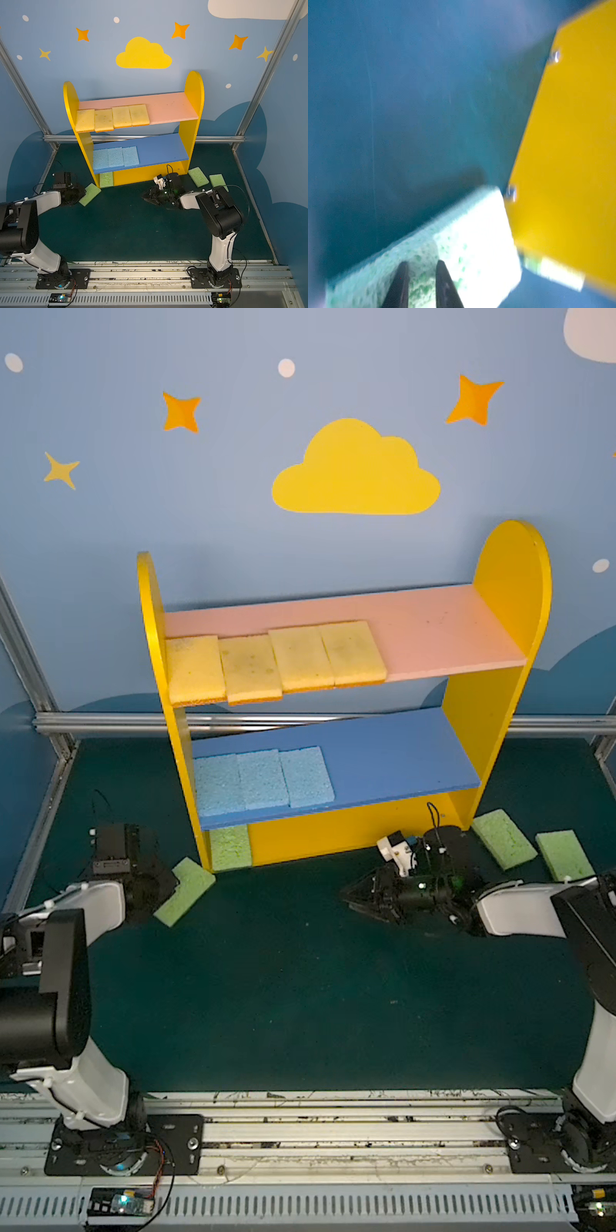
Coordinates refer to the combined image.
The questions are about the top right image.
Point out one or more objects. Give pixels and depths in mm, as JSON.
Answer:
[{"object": "green sponge", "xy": [467, 239], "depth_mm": 107}, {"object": "shelf", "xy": [592, 146], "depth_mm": 131}, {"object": "counter", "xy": [312, 106], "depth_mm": 70}]

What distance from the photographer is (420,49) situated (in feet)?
0.350

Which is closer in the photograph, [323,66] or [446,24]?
[323,66]

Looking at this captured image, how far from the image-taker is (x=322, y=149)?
0.239 ft

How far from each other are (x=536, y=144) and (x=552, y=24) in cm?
11.4

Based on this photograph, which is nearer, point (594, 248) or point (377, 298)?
point (377, 298)

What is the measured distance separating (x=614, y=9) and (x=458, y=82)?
13.1 centimetres

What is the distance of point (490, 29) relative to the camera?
144 millimetres

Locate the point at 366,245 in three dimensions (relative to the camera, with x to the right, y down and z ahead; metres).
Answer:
(-0.054, 0.049, 0.085)

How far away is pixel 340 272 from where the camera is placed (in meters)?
0.076

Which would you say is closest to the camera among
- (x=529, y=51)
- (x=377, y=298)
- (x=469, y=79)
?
(x=377, y=298)

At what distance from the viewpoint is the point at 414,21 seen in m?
0.104

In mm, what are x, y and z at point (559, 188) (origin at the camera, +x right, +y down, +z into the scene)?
(63, 22, 132)

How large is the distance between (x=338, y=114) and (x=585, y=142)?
15.3 cm

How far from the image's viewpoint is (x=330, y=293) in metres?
0.069

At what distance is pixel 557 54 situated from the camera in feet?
0.603

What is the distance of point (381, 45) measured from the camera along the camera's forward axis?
0.300 ft

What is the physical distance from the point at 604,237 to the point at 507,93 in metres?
0.106
